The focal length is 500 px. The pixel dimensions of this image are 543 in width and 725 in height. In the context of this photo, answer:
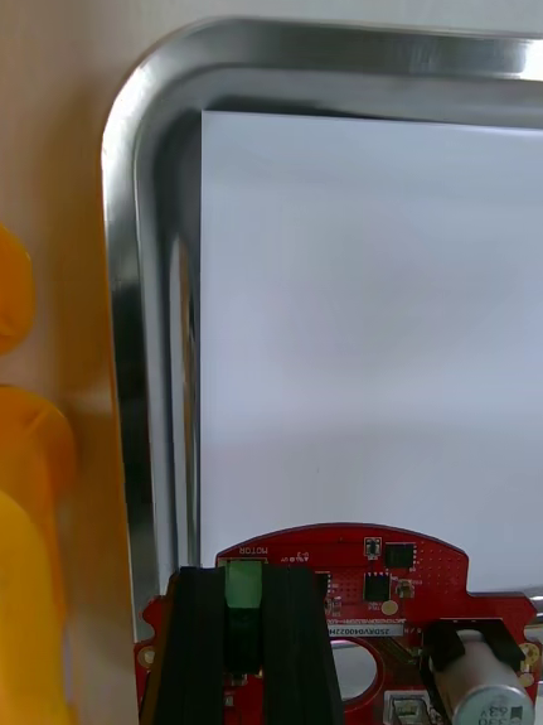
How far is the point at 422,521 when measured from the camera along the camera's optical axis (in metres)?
0.223

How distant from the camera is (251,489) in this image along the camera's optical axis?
20.4 centimetres

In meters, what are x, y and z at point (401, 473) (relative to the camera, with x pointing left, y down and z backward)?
(-0.054, 0.047, -0.212)

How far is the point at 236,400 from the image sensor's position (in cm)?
19.0

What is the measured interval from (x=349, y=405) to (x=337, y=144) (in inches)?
3.78

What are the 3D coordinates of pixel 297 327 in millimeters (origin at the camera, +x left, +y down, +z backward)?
(-10, -13, -183)

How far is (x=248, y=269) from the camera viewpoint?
17.3 cm

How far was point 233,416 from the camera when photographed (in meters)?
0.192

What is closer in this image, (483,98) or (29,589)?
(29,589)

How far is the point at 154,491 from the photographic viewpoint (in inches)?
6.62

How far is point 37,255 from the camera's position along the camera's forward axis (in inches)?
6.45

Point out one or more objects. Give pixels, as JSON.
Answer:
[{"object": "round red circuit board", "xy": [363, 602]}]

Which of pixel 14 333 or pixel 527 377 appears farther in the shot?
pixel 527 377

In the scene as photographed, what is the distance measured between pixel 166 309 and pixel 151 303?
1.1 cm

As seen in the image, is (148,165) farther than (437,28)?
No

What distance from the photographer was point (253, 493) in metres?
0.205

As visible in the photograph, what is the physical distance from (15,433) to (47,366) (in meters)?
0.038

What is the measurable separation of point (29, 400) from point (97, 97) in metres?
0.103
